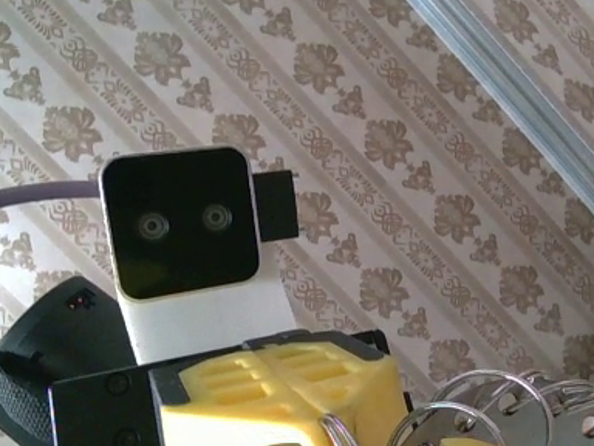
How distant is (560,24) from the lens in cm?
67.1

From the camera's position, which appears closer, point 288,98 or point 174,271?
point 174,271

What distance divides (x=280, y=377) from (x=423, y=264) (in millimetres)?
683

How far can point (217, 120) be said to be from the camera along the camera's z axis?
2.563 ft

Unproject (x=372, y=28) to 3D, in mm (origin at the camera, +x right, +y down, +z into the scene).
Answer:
(101, -260, 810)

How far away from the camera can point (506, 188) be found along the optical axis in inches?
32.09

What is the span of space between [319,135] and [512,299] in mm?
346

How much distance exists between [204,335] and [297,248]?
0.59 meters

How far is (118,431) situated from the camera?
0.544 feet

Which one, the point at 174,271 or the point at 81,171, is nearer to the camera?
the point at 174,271

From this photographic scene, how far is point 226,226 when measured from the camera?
18.6 centimetres

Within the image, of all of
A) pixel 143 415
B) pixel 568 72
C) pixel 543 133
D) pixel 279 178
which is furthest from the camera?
pixel 543 133

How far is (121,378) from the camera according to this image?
0.552 ft

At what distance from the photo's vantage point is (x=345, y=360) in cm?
14.1

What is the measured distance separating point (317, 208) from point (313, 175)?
1.68 inches

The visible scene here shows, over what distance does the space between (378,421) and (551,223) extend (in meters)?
0.79

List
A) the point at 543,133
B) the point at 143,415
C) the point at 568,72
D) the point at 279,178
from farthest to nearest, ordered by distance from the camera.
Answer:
the point at 543,133 > the point at 568,72 > the point at 279,178 > the point at 143,415

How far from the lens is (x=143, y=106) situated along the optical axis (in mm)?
772

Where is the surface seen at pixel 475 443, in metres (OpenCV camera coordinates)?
(0.025, 0.031, 0.083)

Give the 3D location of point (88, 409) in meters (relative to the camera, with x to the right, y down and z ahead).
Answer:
(-0.054, 0.049, 0.164)

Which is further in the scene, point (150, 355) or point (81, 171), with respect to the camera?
point (81, 171)

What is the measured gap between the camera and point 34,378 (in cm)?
23.5

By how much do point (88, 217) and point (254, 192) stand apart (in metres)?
0.61
